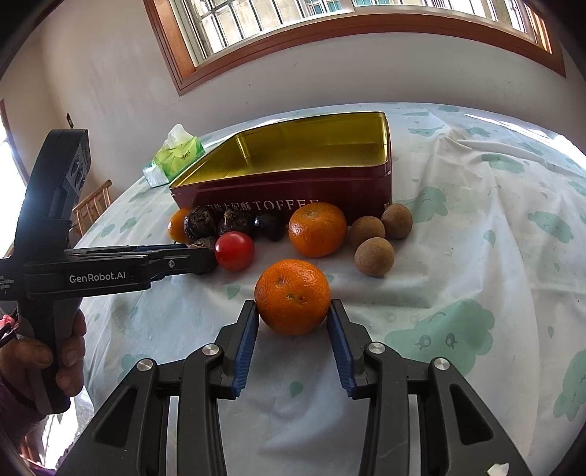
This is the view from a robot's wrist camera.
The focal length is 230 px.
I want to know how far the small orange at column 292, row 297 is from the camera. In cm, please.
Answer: 10.3 cm.
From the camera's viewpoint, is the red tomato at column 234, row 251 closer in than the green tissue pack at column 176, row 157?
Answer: Yes.
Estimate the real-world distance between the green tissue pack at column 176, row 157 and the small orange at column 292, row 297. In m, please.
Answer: 0.460 m.
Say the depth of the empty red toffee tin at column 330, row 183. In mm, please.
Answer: 158 mm.
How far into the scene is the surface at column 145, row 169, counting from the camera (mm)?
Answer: 420 mm.
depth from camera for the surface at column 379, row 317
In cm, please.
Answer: 11.7 cm.
